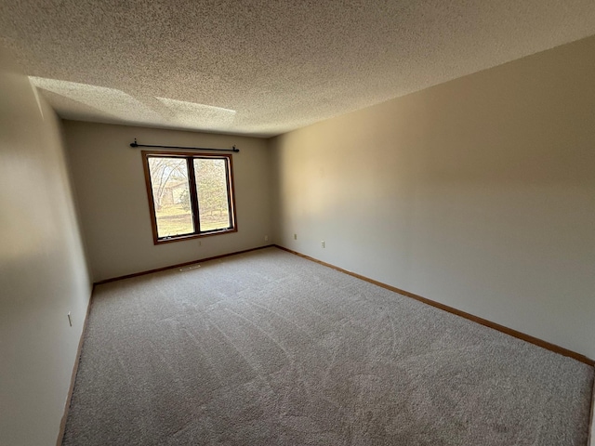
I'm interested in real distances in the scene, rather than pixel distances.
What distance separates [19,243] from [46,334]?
0.58 meters

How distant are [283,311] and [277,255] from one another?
83.4 inches

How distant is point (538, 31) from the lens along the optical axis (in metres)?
1.53

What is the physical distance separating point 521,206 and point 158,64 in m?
3.08

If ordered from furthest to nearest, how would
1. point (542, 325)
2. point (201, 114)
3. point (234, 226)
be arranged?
point (234, 226) > point (201, 114) > point (542, 325)

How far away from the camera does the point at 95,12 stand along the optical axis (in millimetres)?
1243

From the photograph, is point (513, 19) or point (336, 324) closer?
point (513, 19)

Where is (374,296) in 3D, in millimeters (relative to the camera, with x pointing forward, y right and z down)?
(2916, 922, 889)

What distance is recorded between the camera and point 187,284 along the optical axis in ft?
11.3

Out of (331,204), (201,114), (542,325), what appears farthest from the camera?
(331,204)

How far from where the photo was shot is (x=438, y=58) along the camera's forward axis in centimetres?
185

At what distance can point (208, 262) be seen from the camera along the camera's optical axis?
14.4 feet

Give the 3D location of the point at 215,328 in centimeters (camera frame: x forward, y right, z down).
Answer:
(239, -81, 104)

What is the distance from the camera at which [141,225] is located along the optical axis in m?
3.82

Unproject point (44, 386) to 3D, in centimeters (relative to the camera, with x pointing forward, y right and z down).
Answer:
(129, -135, 87)

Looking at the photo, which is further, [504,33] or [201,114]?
[201,114]

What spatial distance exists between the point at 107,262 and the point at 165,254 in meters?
0.76

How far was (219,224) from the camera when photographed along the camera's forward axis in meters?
4.69

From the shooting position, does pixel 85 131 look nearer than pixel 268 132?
Yes

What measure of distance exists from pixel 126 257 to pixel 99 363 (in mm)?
2152

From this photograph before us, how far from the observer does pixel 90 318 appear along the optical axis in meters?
2.62

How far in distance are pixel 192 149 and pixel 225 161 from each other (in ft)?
2.08

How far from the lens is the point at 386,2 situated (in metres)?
1.26
